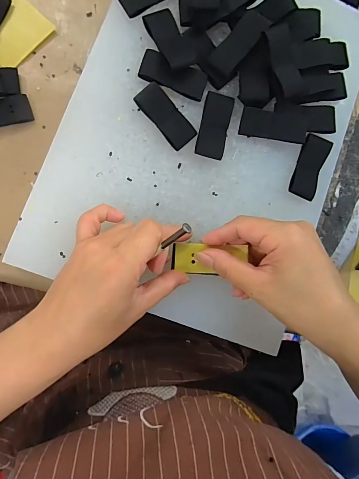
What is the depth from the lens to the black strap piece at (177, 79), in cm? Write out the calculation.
Opposite edges: (141, 62), (205, 88)
True span parallel to the image plane ≈ 6.2 cm
Span in the image = sqrt((205 - 141)^2 + (88 - 62)^2) = 69 px
Focal length ≈ 310 px
Depth = focal length * true span / span in the image = 310 * 6.2 / 69 = 27.9 cm
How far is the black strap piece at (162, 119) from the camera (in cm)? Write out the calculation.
Opposite edges: (142, 89), (188, 142)
True span parallel to the image plane ≈ 6.3 cm
Span in the image = sqrt((188 - 142)^2 + (142 - 89)^2) = 70 px
Depth = focal length * true span / span in the image = 310 * 6.3 / 70 = 27.9 cm
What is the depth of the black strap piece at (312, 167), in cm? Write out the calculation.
Opposite edges: (320, 136), (298, 196)
True span parallel to the image plane ≈ 6.1 cm
Span in the image = sqrt((320 - 298)^2 + (196 - 136)^2) = 64 px
Depth = focal length * true span / span in the image = 310 * 6.1 / 64 = 29.5 cm
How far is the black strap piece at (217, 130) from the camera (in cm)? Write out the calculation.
Opposite edges: (221, 94), (207, 157)
True span parallel to the image plane ≈ 5.9 cm
Span in the image = sqrt((221 - 207)^2 + (157 - 94)^2) = 65 px
Depth = focal length * true span / span in the image = 310 * 5.9 / 65 = 28.1 cm
